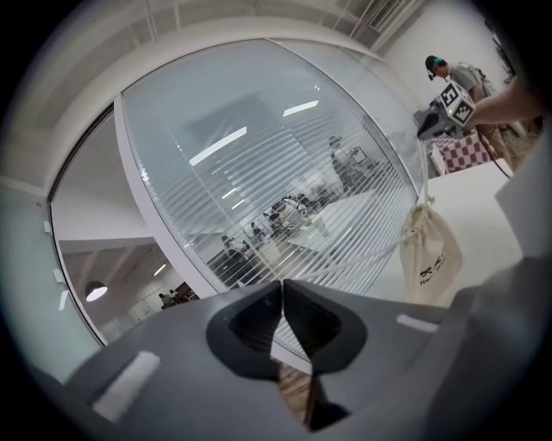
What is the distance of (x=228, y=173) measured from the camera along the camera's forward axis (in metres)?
0.379

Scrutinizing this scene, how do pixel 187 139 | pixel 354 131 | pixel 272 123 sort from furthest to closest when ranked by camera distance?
1. pixel 354 131
2. pixel 272 123
3. pixel 187 139

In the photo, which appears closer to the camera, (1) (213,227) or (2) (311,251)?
(1) (213,227)

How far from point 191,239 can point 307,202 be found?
1.245 feet

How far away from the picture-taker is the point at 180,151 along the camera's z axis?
0.343 meters

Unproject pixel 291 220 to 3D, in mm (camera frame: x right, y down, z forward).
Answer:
(45, 6, 415)

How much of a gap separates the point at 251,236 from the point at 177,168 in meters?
0.325

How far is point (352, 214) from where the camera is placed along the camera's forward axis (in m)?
0.467

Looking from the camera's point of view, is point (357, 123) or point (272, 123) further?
point (357, 123)

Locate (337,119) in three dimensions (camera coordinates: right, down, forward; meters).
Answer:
(0.285, -0.472, 0.492)

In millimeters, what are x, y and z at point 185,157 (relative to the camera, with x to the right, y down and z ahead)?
(-298, -201, 346)

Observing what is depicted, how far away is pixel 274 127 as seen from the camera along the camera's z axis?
0.425 m

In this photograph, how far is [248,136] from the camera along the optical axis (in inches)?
15.82

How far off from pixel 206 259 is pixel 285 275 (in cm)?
24.5

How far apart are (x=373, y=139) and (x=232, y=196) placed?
0.752 meters

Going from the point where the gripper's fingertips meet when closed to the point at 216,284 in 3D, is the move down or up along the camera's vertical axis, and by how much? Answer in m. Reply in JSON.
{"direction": "down", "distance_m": 0.137}

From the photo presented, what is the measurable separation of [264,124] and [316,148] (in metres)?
0.219

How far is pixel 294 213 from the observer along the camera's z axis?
0.420 m

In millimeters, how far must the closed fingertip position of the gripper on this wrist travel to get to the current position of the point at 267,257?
291

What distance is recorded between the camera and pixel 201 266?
331 millimetres

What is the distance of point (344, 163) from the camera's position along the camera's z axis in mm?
480

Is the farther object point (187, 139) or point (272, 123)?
point (272, 123)

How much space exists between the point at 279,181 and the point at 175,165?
34.6 cm

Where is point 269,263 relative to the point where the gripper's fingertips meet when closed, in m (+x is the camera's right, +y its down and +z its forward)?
(-0.032, 0.086, 0.280)

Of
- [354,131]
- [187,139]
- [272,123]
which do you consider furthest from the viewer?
[354,131]

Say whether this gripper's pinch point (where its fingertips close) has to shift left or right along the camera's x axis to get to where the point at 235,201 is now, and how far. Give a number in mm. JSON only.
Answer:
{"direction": "left", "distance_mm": 132}

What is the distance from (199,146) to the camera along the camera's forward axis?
0.360 m
